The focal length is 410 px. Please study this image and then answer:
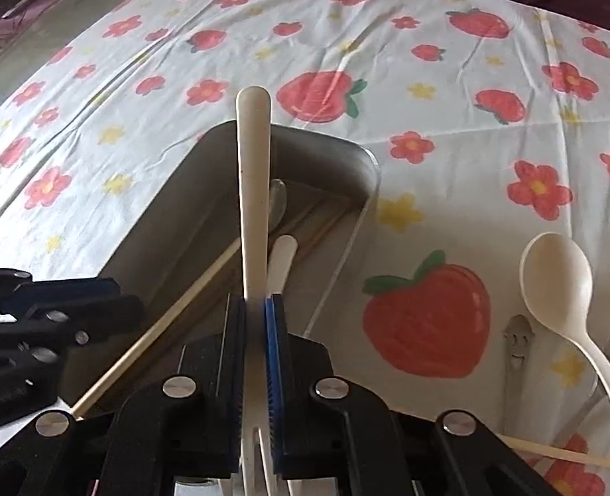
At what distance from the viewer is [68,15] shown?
615 mm

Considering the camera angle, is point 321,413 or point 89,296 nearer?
point 321,413

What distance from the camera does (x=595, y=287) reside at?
0.746 ft

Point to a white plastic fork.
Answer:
(254, 172)

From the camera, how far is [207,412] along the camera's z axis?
74 millimetres

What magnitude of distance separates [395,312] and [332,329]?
39 mm

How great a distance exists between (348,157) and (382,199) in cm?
5.1

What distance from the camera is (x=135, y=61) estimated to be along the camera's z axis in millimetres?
442

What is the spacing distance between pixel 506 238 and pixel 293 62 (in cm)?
27.4

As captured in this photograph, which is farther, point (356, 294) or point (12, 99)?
point (12, 99)

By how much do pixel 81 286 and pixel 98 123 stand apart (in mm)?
285

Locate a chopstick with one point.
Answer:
(588, 458)

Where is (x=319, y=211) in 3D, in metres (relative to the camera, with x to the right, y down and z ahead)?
(0.010, -0.025, 0.282)

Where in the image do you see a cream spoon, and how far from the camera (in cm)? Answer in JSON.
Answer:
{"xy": [559, 278], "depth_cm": 22.1}

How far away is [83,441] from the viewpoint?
6.3cm

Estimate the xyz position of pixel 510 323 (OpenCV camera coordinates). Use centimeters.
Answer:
(12.6, 4.8, 22.5)

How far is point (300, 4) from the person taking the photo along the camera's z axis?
0.474 m

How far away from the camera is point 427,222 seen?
0.271 meters

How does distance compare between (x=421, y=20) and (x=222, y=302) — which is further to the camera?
(x=421, y=20)

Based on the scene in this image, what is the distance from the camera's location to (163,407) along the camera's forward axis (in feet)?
0.227
